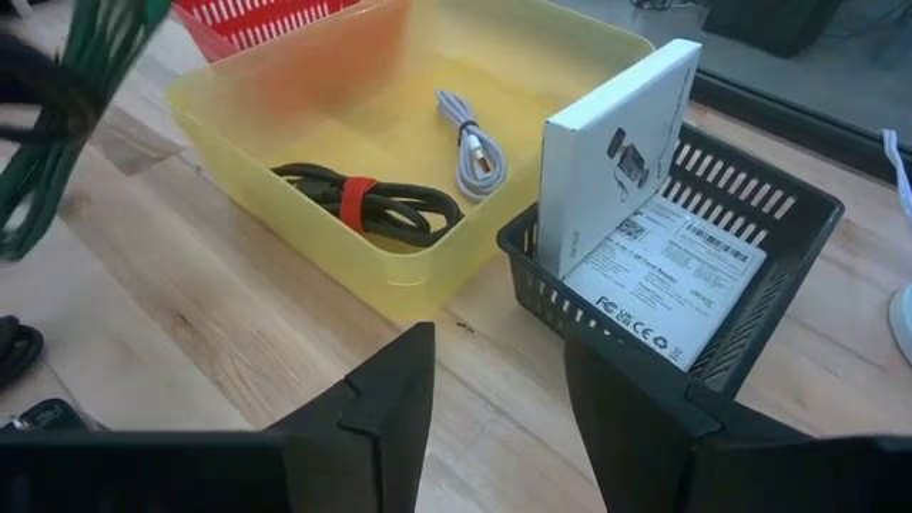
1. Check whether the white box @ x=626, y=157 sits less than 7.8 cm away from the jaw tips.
no
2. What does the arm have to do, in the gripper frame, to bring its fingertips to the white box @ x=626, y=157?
right: 7.1 cm; up: 2.3 cm; forward: 13.3 cm
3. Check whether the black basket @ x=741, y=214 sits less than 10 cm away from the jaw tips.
no
